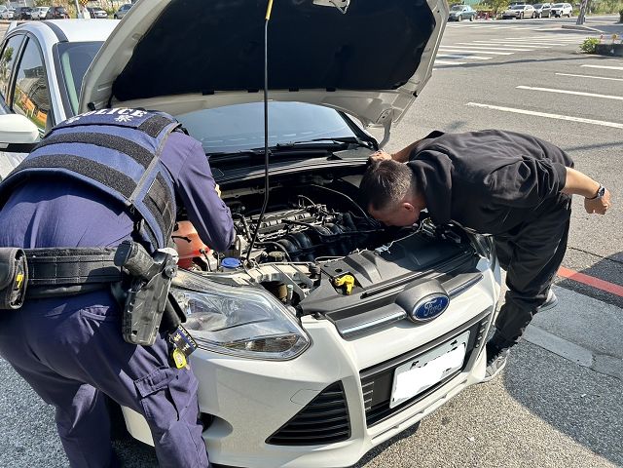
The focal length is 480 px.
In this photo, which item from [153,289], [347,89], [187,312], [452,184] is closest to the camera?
[153,289]

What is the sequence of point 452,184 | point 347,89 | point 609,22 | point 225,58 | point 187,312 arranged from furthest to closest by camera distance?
1. point 609,22
2. point 347,89
3. point 225,58
4. point 452,184
5. point 187,312

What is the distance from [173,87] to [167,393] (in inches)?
58.6

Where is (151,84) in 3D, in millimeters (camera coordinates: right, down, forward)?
(-737, -688, 2199)

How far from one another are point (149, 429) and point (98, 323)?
1.68ft

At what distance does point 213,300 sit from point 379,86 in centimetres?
171

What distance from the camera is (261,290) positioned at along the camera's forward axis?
1619 millimetres

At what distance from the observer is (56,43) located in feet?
9.36

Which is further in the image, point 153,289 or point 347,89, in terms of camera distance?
point 347,89

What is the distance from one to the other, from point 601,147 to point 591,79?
5.86 metres

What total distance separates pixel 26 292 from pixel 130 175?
41 cm

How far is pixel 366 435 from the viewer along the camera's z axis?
169 centimetres

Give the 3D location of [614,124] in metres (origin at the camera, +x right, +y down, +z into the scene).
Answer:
(4.58, -1.65, 7.21)

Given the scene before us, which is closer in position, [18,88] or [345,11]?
[345,11]

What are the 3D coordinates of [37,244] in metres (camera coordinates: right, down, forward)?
(-0.73, 0.03, 1.26)

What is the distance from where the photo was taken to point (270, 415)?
155cm

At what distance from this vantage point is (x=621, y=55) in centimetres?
1426

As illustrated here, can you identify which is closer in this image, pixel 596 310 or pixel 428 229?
pixel 428 229

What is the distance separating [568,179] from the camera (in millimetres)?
2064

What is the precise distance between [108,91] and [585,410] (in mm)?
2607

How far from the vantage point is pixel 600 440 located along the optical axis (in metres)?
2.10

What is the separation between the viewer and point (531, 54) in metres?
15.4

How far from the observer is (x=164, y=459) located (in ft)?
4.90
